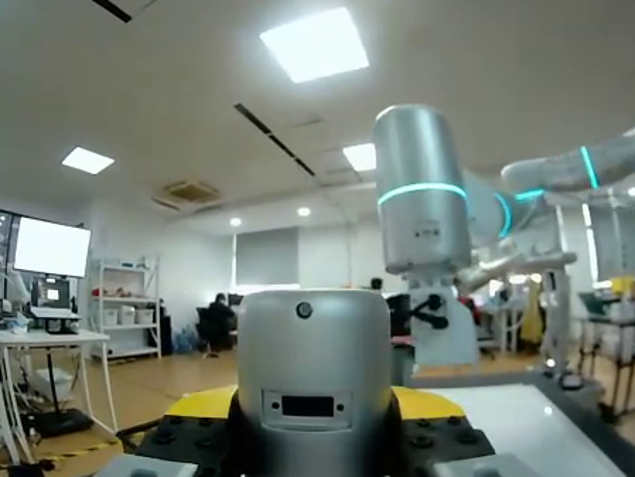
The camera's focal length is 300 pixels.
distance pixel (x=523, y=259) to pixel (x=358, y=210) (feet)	11.8
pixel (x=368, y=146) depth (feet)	10.4
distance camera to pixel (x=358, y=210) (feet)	16.4
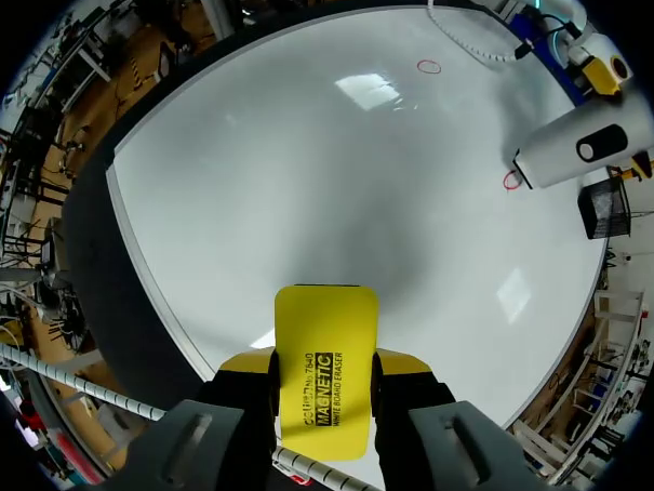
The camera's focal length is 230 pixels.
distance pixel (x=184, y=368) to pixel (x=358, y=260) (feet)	0.6
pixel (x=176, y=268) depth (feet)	0.5
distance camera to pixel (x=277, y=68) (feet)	0.6
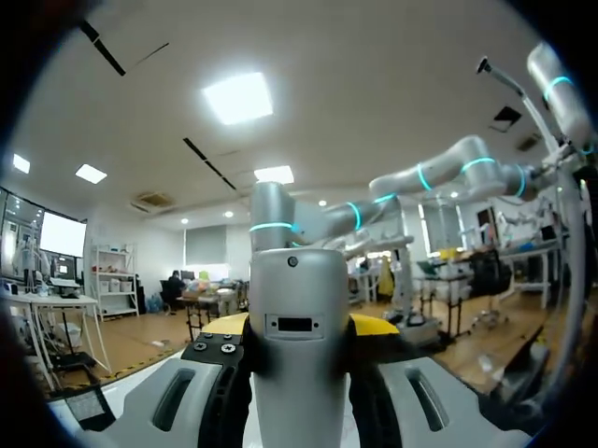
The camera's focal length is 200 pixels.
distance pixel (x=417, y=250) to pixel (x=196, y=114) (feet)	18.4
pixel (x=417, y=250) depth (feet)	15.7
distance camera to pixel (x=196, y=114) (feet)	5.4
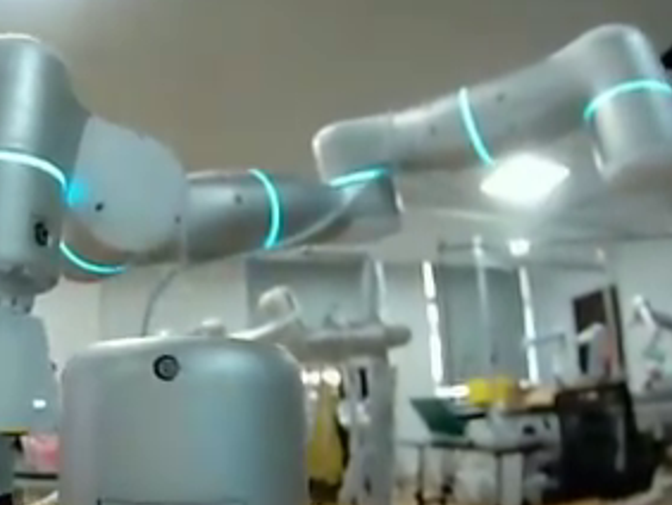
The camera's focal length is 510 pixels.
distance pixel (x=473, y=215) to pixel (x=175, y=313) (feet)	10.0
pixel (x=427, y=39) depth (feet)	8.3
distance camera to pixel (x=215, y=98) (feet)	9.2
